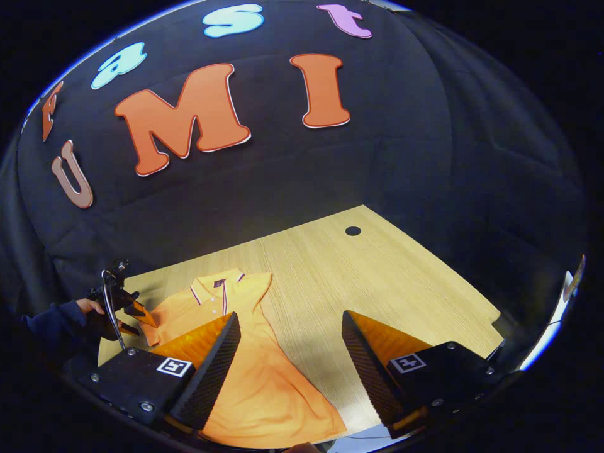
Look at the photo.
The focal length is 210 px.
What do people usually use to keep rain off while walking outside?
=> An umbrella
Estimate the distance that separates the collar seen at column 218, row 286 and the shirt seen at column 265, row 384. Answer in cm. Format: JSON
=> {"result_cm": 32.7}
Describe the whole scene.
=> An orange polo shirt lies on a light wooden table, with a gripper's two jaws in the foreground and a hand with another gripping device at the left. Behind the table hangs a dark cloth backdrop with large, colourful letters on it.
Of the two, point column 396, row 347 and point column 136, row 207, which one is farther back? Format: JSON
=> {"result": "point column 136, row 207"}
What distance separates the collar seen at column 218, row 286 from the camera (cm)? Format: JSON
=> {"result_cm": 49.1}
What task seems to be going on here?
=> Someone seems to be using hand-held grippers to fold or arrange a piece of clothing.
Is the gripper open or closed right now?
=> It is open.
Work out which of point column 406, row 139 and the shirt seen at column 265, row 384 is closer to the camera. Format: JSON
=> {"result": "shirt seen at column 265, row 384"}
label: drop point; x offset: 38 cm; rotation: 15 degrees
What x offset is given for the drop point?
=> 38 cm
